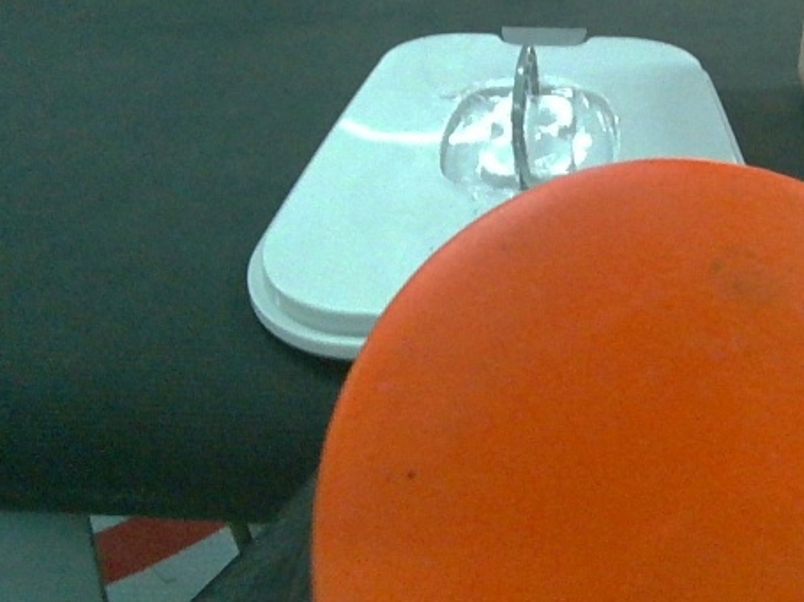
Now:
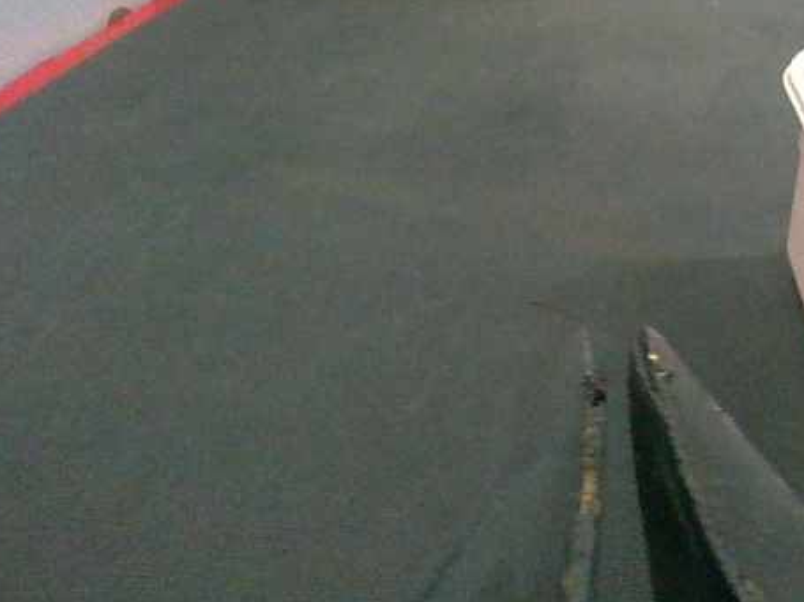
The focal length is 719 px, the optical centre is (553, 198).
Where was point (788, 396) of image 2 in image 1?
out of view
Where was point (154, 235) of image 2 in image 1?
[167, 69]
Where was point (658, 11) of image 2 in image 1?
out of view
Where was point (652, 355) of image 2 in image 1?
on the gripper
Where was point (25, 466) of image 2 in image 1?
[42, 215]
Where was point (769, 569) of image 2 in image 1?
on the gripper
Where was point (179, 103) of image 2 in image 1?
out of view
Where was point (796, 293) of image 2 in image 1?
out of view
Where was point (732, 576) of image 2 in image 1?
on the gripper
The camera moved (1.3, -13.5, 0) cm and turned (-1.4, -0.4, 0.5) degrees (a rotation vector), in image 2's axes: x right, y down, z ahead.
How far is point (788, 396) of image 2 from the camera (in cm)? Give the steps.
Match in image 1: out of view, so can't triangulate
Depth by eye ≈ 39.9 cm
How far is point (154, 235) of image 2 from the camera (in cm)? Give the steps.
Match in image 1: (167, 69)
Lens distortion: small
Corrected for the turn = (167, 69) rotated by (1.4, 0.4, -0.5) degrees = (170, 55)
Shift in y = 55 - 235 = -180 px
Pixels from centre = 55 - 198 = -143 px
Depth = (focal length × move down - pixels from centre × move ahead) / shift = (719 × (-13.5) - (-143) × 0) / (-180) = (-9706.5 - 0) / (-180) = -9706.5 / (-180) = 53.9 cm
